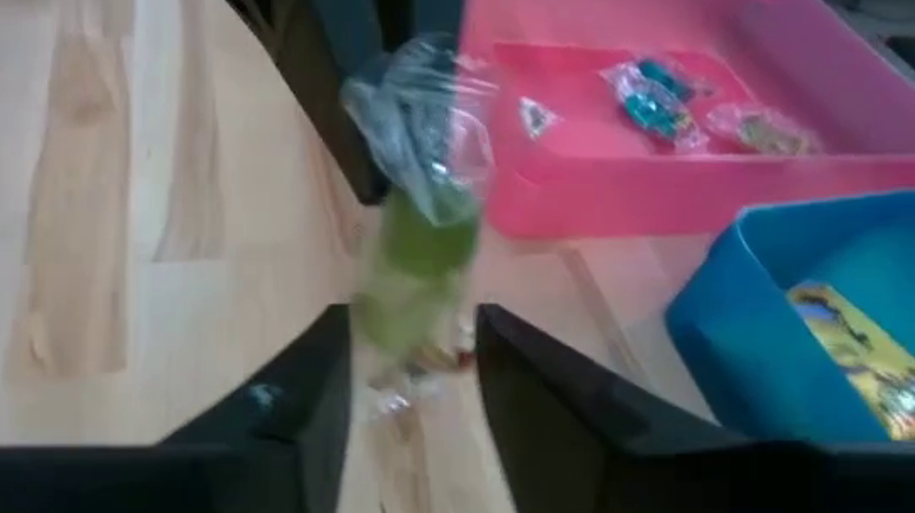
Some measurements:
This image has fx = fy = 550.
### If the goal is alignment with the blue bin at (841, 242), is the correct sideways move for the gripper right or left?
Right

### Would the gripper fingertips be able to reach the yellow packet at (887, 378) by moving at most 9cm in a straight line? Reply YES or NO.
NO

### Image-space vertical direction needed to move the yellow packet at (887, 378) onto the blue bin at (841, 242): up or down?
Up

